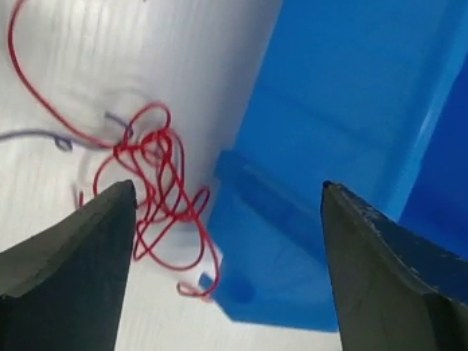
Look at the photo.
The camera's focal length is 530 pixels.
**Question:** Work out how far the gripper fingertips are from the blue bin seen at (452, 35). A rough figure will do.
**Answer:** My estimate: 11 cm.

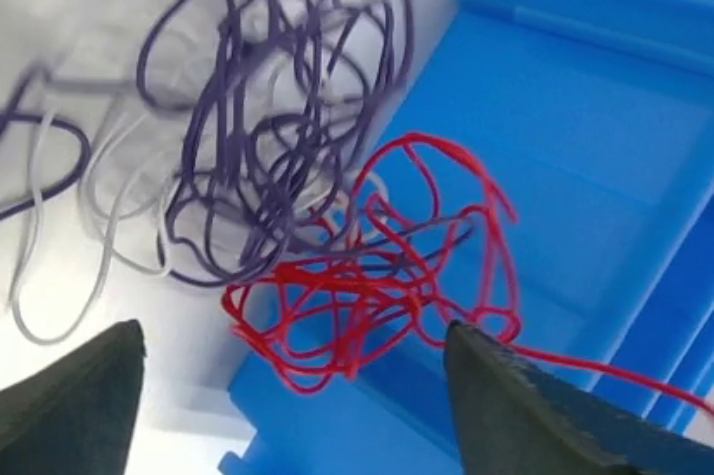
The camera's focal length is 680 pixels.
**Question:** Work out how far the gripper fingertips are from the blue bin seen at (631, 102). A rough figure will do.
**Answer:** My estimate: 14 cm.

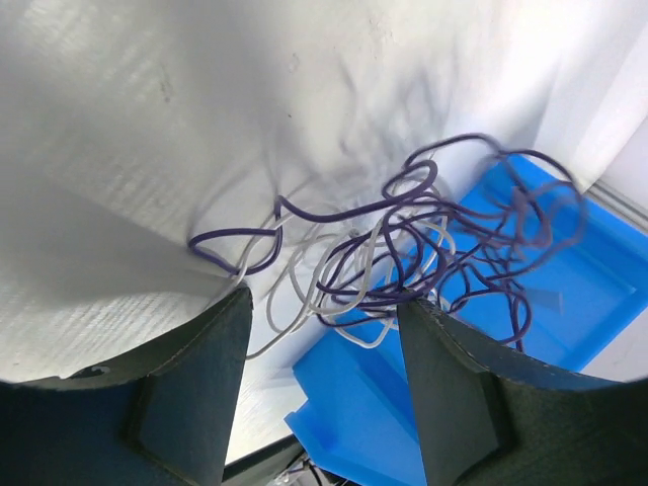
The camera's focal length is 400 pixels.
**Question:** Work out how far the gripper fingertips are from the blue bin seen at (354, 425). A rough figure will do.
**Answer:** My estimate: 13 cm.

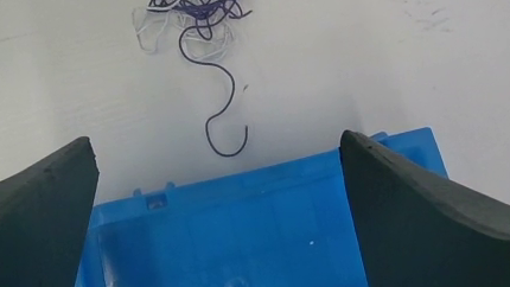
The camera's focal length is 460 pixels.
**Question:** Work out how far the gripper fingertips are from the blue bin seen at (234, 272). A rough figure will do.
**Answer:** My estimate: 23 cm.

